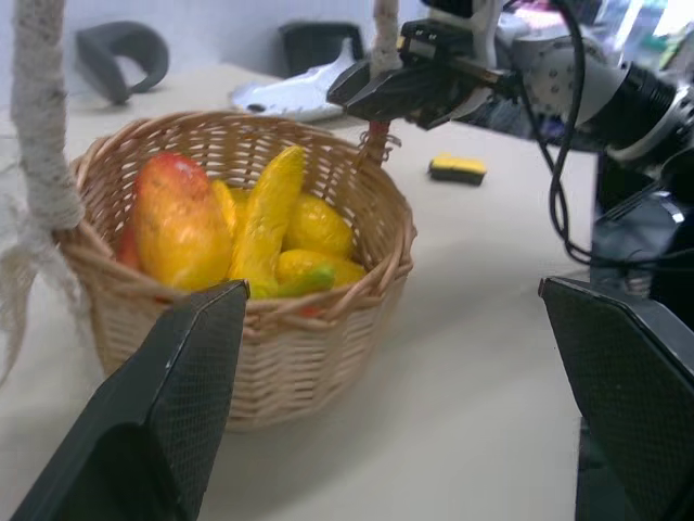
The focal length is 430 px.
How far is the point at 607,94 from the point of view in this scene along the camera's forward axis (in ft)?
0.983

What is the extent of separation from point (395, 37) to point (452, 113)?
0.063 metres

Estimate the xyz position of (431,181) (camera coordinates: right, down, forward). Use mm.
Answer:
(104, -100, 533)

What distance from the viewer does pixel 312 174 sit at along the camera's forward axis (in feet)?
1.039

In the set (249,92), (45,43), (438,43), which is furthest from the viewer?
(249,92)

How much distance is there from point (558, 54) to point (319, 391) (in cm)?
27.2

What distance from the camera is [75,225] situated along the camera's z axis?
0.532 ft

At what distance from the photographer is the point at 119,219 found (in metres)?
0.271

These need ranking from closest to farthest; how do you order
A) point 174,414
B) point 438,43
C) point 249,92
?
point 174,414 → point 438,43 → point 249,92

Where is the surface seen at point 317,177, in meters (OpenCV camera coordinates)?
(-0.022, -0.062, 0.316)

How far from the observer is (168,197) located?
239 millimetres

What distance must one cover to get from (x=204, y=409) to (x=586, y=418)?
0.238ft

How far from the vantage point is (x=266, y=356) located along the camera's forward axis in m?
0.184

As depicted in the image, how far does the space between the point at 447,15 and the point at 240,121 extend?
15.3cm

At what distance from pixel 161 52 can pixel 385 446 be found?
75.2cm

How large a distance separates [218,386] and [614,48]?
0.340 metres

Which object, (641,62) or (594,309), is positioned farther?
(641,62)

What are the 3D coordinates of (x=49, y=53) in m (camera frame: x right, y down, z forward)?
(-0.090, -0.063, 0.127)

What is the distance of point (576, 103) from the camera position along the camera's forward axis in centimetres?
29.4

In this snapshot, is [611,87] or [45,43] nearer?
[45,43]

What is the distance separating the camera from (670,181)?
334mm

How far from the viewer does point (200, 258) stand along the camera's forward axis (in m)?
0.228

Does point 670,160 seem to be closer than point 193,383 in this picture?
No
